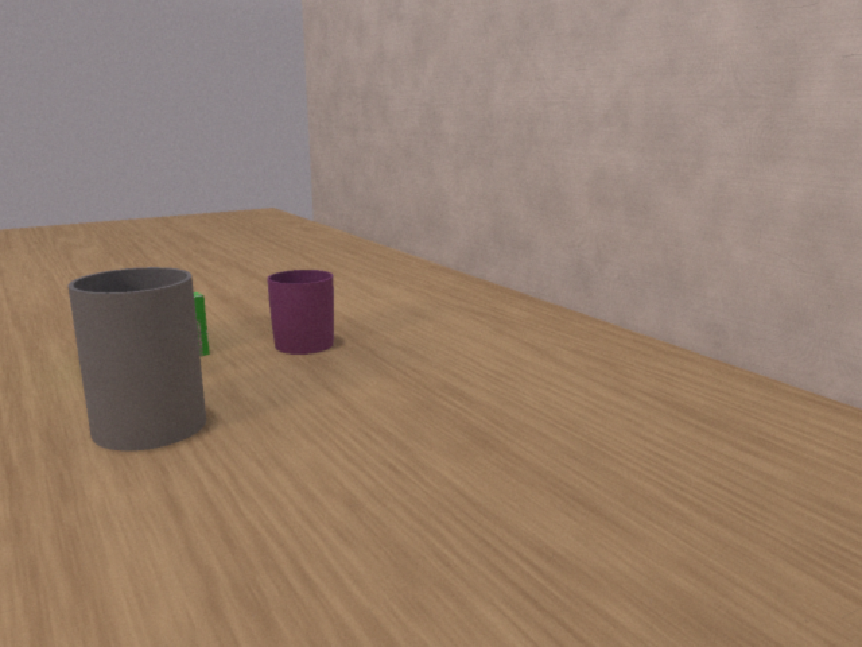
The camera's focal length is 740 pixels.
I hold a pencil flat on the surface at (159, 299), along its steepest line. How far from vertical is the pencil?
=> about 0°
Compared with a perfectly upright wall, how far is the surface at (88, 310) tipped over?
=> about 0°
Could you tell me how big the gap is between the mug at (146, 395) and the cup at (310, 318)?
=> about 12.7 cm
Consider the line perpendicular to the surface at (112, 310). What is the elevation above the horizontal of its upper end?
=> about 0°
